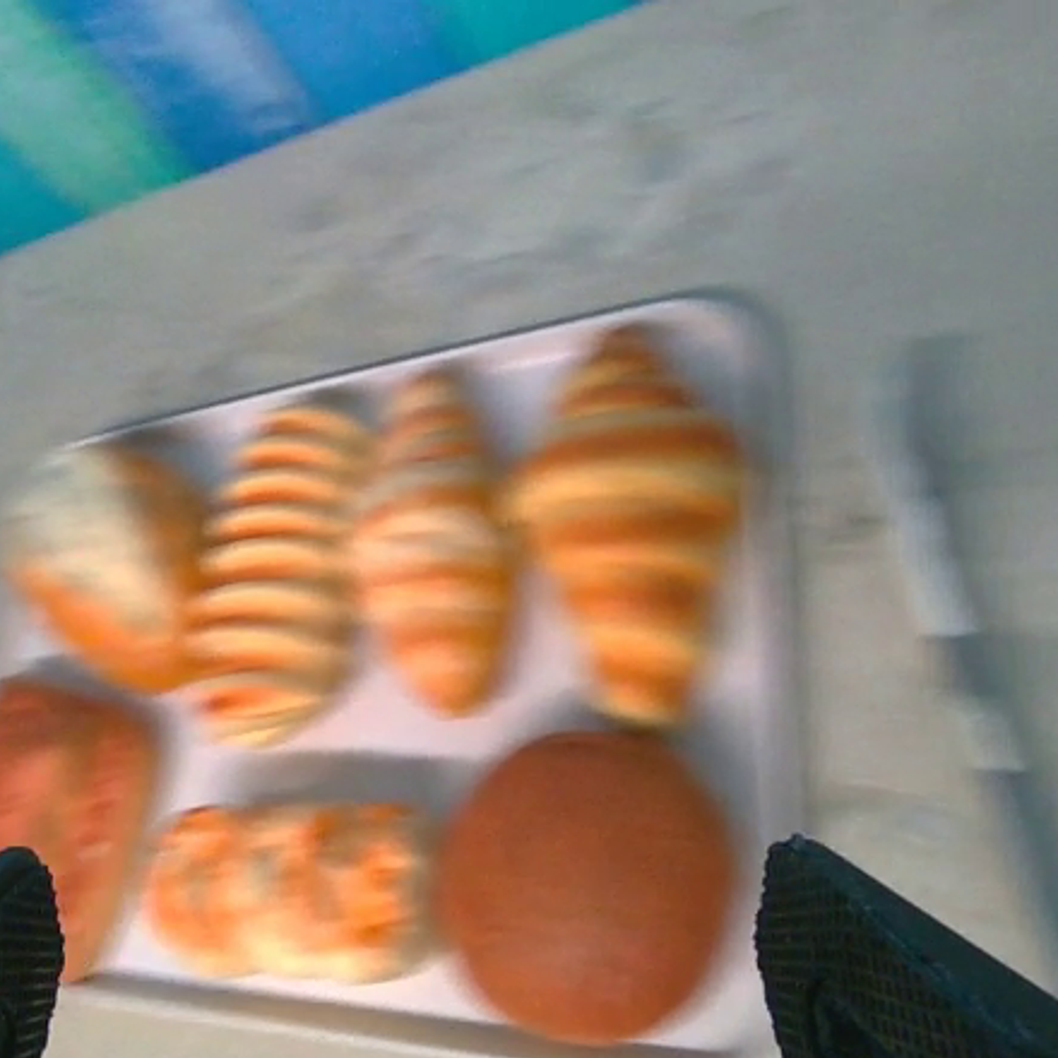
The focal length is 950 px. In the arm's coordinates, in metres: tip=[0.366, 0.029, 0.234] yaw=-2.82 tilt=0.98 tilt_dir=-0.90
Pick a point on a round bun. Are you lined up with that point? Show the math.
Round bun: pixel (587, 871)
Where the gripper would land, going straight down: (758, 952)
Gap right in the image ≈ -0.035 m
Gap up in the image ≈ 0.021 m
Image right, in the arm's axes = (cos(yaw), sin(yaw)) = (cos(-2.82), sin(-2.82)) = (-0.949, -0.316)
Image up, in the arm's axes = (-sin(yaw), cos(yaw)) = (0.316, -0.949)
Move = gap right × image right + gap up × image up = -0.035 × (-0.949, -0.316) + 0.021 × (0.316, -0.949) = (0.040, -0.009) m
New position = tip + move = (0.366, 0.029) + (0.040, -0.009) = (0.406, 0.020) m
Length of the move = √(0.040² + (-0.009)²) = 0.041 m
Lined up (within 0.02 m)? 0.041 ≥ 0.02, so no
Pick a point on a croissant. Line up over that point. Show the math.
Croissant: pixel (628, 494)
Where the gripper would land, going straight down: (758, 952)
Gap right in the image ≈ -0.012 m
Gap up in the image ≈ 0.135 m
Image right, in the arm's axes = (cos(yaw), sin(yaw)) = (cos(-2.82), sin(-2.82)) = (-0.949, -0.316)
Image up, in the arm's axes = (-sin(yaw), cos(yaw)) = (0.316, -0.949)
Move = gap right × image right + gap up × image up = -0.012 × (-0.949, -0.316) + 0.135 × (0.316, -0.949) = (0.054, -0.124) m
New position = tip + move = (0.366, 0.029) + (0.054, -0.124) = (0.420, -0.095) m
Length of the move = √(0.054² + (-0.124)²) = 0.135 m
Lined up before moving (within 0.02 m)? 0.135 ≥ 0.02, so no
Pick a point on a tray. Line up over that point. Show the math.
Tray: pixel (378, 746)
Where the gripper would land, going straight down: (758, 952)
Gap right in the image ≈ -0.128 m
Gap up in the image ≈ 0.077 m
Image right, in the arm's axes = (cos(yaw), sin(yaw)) = (cos(-2.82), sin(-2.82)) = (-0.949, -0.316)
Image up, in the arm's axes = (-sin(yaw), cos(yaw)) = (0.316, -0.949)
Move = gap right × image right + gap up × image up = -0.128 × (-0.949, -0.316) + 0.077 × (0.316, -0.949) = (0.146, -0.033) m
New position = tip + move = (0.366, 0.029) + (0.146, -0.033) = (0.512, -0.004) m
Length of the move = √(0.146² + (-0.033)²) = 0.150 m
Lined up before moving (within 0.02 m)? 0.150 ≥ 0.02, so no
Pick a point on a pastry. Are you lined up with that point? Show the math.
Pastry: pixel (431, 551)
Where the gripper would land, going straight down: (758, 952)
Gap right in the image ≈ -0.084 m
Gap up in the image ≈ 0.132 m
Image right, in the arm's axes = (cos(yaw), sin(yaw)) = (cos(-2.82), sin(-2.82)) = (-0.949, -0.316)
Image up, in the arm's axes = (-sin(yaw), cos(yaw)) = (0.316, -0.949)
Move = gap right × image right + gap up × image up = -0.084 × (-0.949, -0.316) + 0.132 × (0.316, -0.949) = (0.121, -0.099) m
New position = tip + move = (0.366, 0.029) + (0.121, -0.099) = (0.487, -0.070) m
Length of the move = √(0.121² + (-0.099)²) = 0.156 m
Lined up (within 0.02 m)? 0.156 ≥ 0.02, so no
